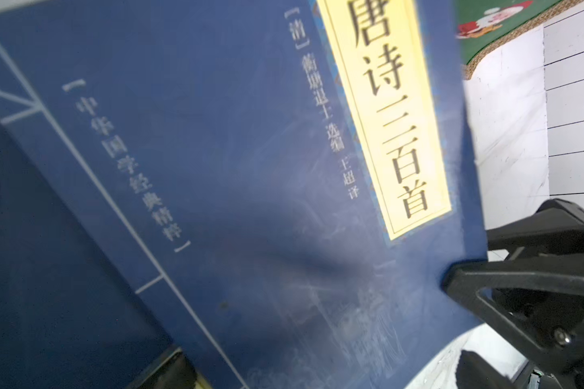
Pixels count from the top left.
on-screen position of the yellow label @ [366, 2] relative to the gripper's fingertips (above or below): above
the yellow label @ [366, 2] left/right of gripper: right
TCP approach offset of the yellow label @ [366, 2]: 4 centimetres
